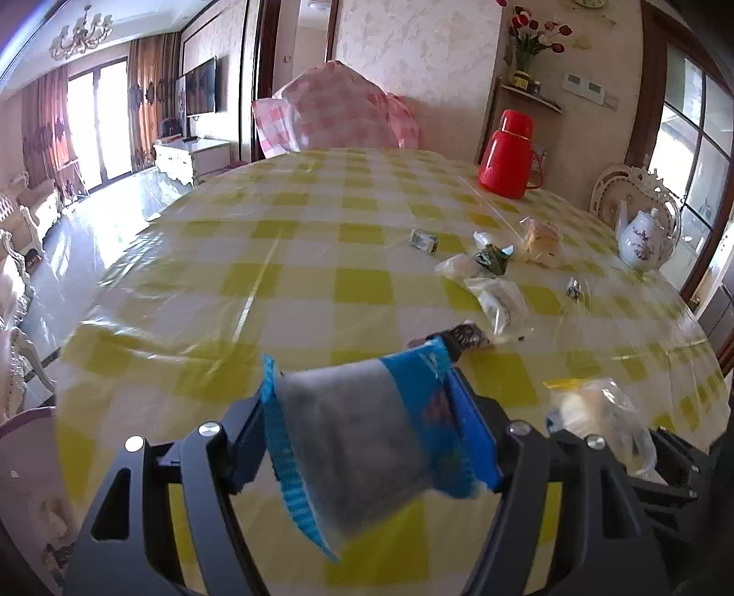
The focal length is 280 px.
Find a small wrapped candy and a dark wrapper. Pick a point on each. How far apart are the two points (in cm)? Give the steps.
Small wrapped candy: pixel (423, 240), depth ≈ 34.4 cm
Dark wrapper: pixel (468, 339), depth ≈ 20.9 cm
Gap across the image ≈ 10.6 cm
Depth gap = 34.4 - 20.9 = 13.5 cm
Total distance = sqrt(gap across the image^2 + depth gap^2) = sqrt(10.6^2 + 13.5^2) = 17.2 cm
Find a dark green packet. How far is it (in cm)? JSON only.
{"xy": [493, 257], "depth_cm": 30.6}
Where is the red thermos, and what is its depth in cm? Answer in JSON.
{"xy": [507, 155], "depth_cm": 57.8}
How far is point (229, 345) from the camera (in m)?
0.205
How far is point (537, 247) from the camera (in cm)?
36.4
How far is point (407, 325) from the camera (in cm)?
24.8
